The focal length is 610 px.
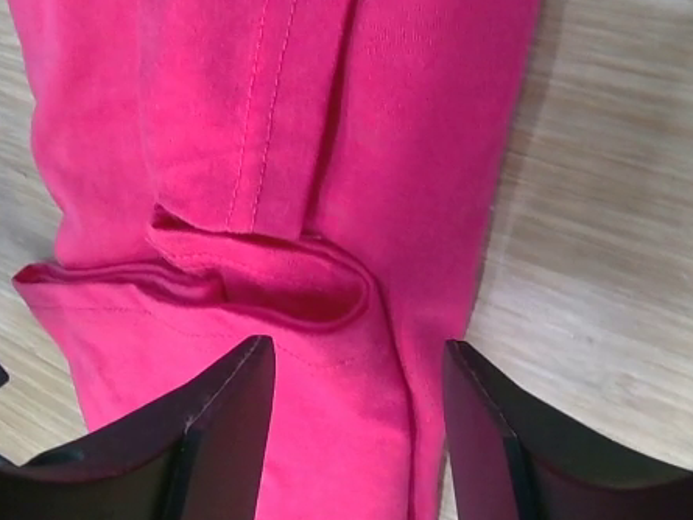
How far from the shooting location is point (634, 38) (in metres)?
0.130

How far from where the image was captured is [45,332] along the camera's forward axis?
319 millimetres

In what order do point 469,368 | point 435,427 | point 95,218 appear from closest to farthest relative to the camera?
point 469,368, point 435,427, point 95,218

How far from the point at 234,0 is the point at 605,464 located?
0.406 ft

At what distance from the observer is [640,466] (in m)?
0.070

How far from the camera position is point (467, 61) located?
13.4 centimetres

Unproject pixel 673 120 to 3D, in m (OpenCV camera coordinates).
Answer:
(0.072, -0.031, 0.132)

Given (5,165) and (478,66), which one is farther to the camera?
(5,165)

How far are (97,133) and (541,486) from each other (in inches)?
7.73

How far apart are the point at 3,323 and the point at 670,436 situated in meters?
0.329

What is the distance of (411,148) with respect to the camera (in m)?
0.147

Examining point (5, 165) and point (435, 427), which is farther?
point (5, 165)

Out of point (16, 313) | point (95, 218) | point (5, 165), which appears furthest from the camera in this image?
point (16, 313)

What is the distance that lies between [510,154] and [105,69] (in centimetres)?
13.4

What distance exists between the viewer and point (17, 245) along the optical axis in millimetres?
295

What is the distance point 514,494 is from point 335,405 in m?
0.121

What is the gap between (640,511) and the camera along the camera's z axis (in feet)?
0.146

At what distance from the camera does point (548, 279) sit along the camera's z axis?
163mm

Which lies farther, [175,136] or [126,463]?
[175,136]

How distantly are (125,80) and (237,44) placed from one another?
2.75 inches

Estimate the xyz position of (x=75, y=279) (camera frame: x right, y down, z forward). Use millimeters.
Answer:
(-111, 8, 253)

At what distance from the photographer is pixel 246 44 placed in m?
0.147

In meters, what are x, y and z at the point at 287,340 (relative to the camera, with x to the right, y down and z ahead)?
(-0.017, 0.024, 0.182)
